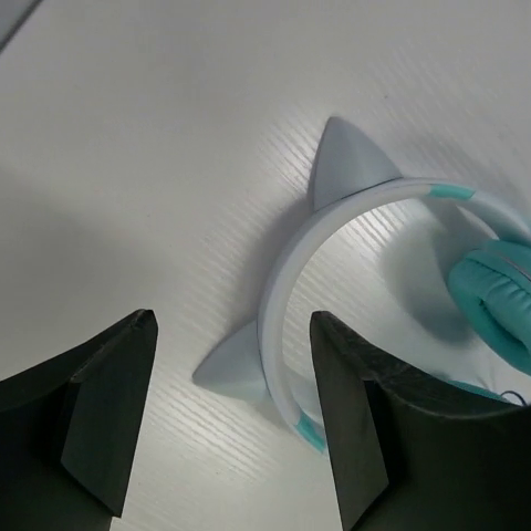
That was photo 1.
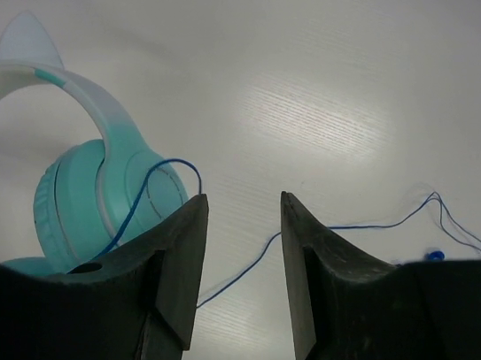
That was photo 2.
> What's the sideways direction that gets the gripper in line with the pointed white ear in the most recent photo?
Left
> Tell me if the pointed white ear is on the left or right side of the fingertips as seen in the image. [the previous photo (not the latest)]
Right
